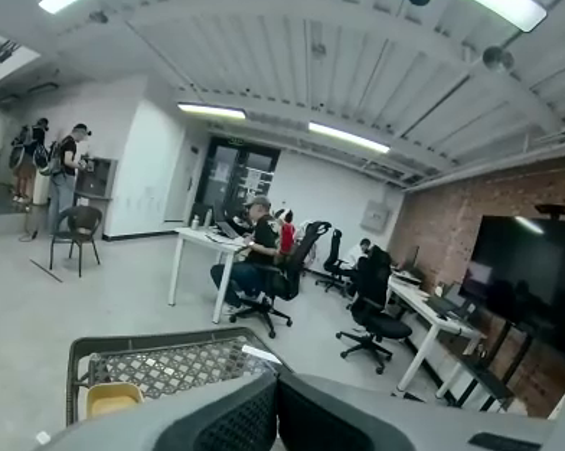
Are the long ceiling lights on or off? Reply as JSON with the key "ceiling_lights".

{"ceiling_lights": "on"}

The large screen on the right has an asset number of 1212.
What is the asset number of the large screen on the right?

1212

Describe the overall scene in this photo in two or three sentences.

This is an office or workshop with a pale floor, white desks and black swivel chairs, where several people are sitting or standing. A big dark screen stands on the right, and a basket sits in the foreground near the gripper. Long bright lights hang from the ribbed ceiling.

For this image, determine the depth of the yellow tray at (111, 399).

28 cm

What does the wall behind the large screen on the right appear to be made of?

Reddish-brown brick

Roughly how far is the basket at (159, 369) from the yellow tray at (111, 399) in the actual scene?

16 cm

